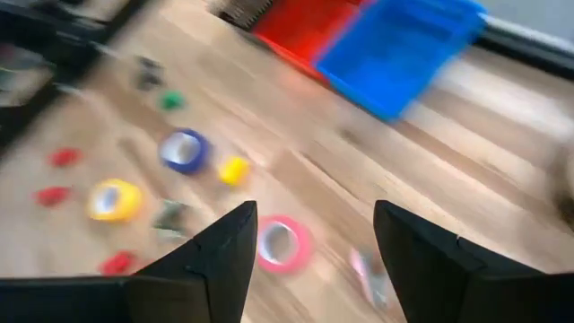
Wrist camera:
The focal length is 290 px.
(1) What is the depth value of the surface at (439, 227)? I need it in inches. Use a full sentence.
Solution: In this image, the depth of the surface at (439, 227) is roughly 3.2 inches.
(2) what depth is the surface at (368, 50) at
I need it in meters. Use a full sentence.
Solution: Looking through the camera, the surface at (368, 50) is about 0.378 meters away.
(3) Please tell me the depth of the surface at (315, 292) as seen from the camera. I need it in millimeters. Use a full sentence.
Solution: From where the picture was taken, the surface at (315, 292) is about 307 millimeters away.
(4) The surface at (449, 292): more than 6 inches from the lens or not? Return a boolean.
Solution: False
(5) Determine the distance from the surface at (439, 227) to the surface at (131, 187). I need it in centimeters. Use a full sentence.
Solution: The 3D distance between the surface at (439, 227) and the surface at (131, 187) comes to 44.7 centimeters.
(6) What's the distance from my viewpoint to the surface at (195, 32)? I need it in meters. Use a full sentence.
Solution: The z-distance from the camera to the surface at (195, 32) is 0.526 meters.
